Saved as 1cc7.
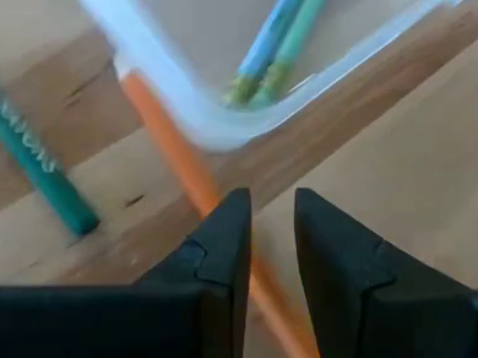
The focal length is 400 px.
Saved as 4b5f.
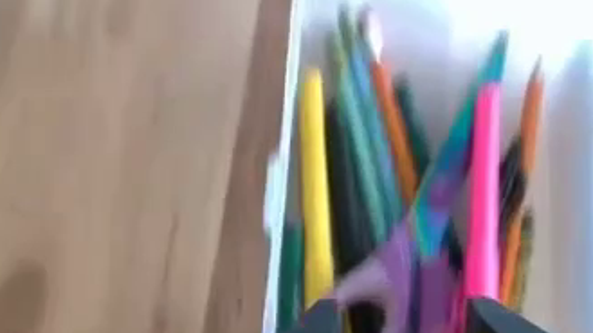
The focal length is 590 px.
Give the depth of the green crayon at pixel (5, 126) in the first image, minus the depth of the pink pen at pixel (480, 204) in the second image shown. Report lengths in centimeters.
-9.7
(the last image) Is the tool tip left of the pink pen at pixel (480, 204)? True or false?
true
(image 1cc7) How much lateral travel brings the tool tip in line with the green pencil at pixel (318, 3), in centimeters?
2.0 right
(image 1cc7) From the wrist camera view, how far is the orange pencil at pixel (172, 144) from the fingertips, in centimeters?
4.1
